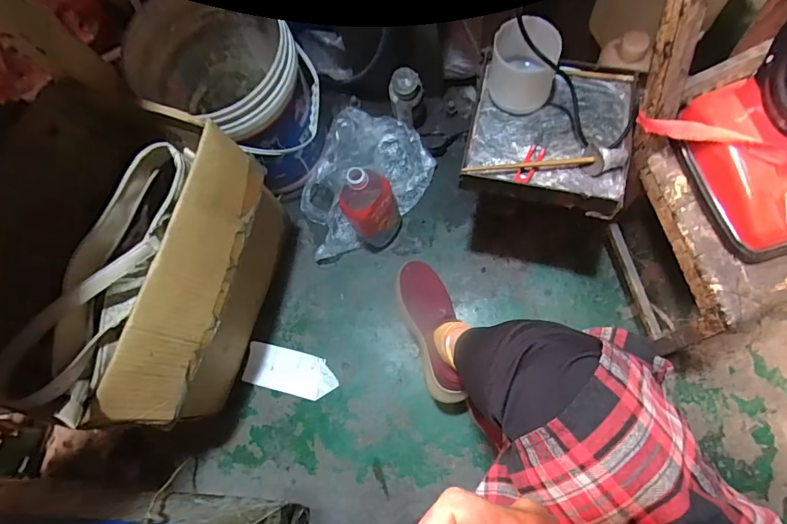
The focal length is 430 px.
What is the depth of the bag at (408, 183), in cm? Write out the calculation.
Endpoints: (386, 116), (322, 263)
True size ~ 31.6 cm
Apparent size = sqrt((386 - 322)**2 + (263 - 116)**2) = 160 px
Depth = focal length * true size / apparent size = 430 * 31.6 / 160 = 84.9 cm
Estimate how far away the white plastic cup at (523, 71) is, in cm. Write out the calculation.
Endpoints: (523, 15), (523, 115)
True size ~ 13.8 cm
Apparent size = 115 - 15 = 100 px
Depth = focal length * true size / apparent size = 430 * 13.8 / 100 = 59.3 cm
